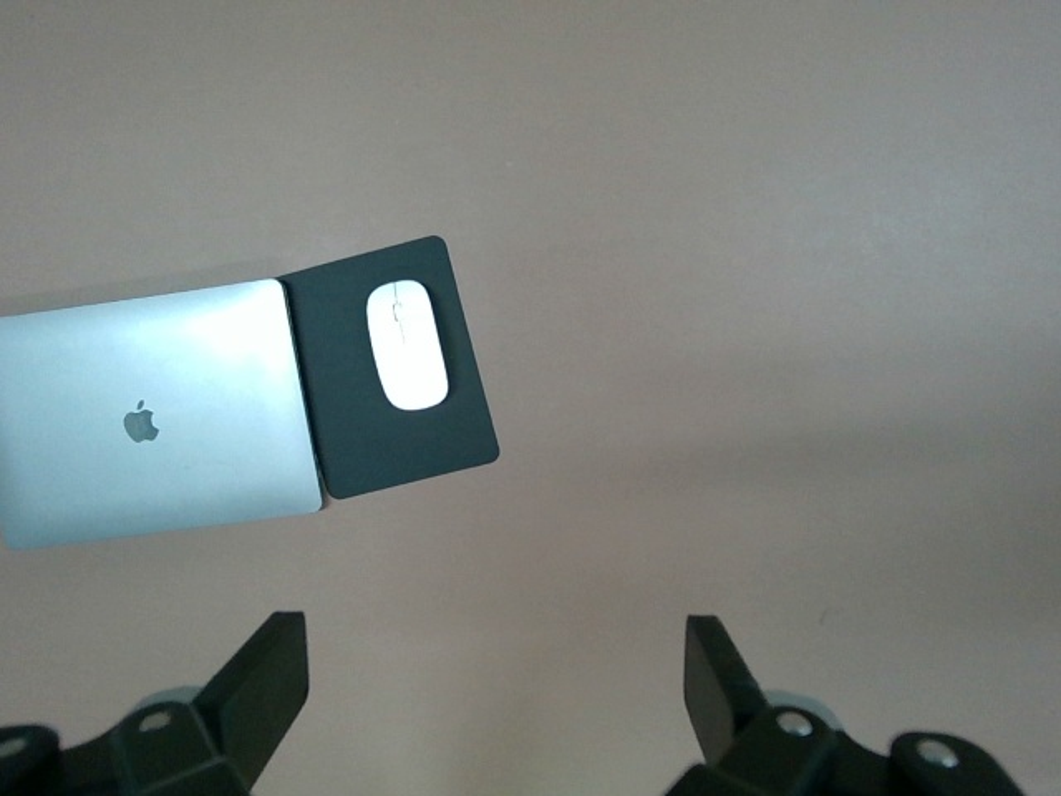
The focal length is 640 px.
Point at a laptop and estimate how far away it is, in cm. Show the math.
Location: (153, 413)
Endpoints: (130, 300), (163, 530)
Apparent size = √((163 − 130)² + (530 − 300)²) = 232 px
True size ≈ 21.0 cm
Distance from the camera = focal length × true size / apparent size = 640 × 21.0 / 232 = 57.9 cm
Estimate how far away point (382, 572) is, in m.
0.599
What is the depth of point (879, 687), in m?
0.611
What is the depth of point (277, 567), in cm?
59.9
